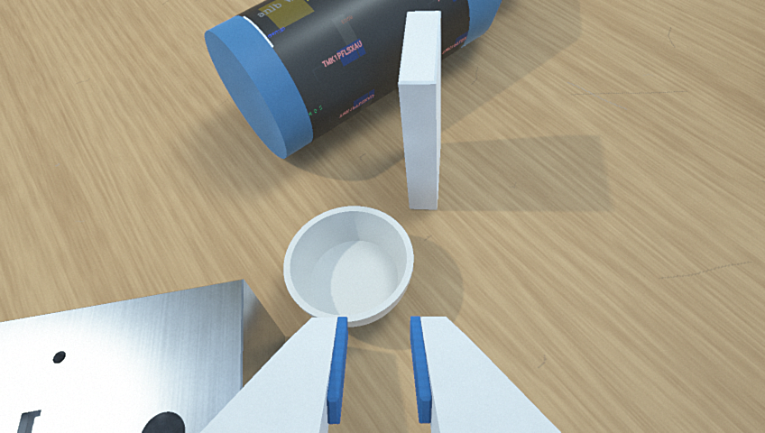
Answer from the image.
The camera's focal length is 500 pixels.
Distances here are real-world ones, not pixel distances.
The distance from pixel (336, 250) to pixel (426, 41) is 0.094m.
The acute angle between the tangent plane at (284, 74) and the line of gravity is 40 deg.
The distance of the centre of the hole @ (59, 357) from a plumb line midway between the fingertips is 0.102m.
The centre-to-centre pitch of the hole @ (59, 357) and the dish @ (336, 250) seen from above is 0.094m.
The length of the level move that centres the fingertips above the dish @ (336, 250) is 0.058m.
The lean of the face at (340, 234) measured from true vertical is 21 deg.
